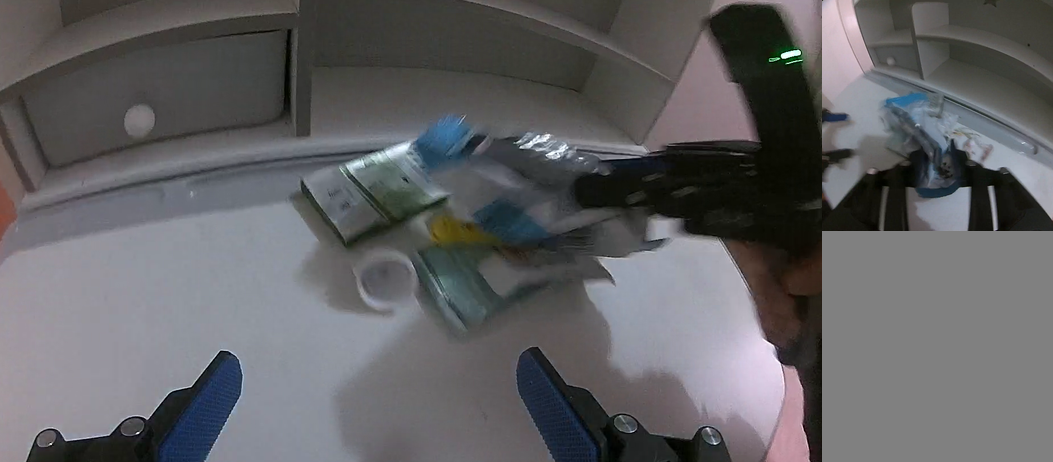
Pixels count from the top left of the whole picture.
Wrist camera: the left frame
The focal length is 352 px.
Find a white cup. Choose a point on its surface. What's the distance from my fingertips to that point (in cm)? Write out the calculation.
Where the fingertips would meet: pixel (374, 348), depth ≈ 13.1 cm
White cup: pixel (386, 280), depth ≈ 19.9 cm
Forward = object depth − fingertip depth = 19.9 − 13.1 = 6.8 cm
Right of the fingertips ≈ 0.7 cm
Down from the fingertips ≈ -2.2 cm
Total distance = √(forward² + right² + down²) = √(6.8² + 0.7² + (-2.2)²) = 7.2 cm
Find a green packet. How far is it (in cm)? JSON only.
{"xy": [392, 188], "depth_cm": 23.2}
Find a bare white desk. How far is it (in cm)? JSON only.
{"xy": [146, 313], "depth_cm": 16.1}
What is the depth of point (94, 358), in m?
0.138
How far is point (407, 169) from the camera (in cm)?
24.5
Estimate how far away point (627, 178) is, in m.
0.133
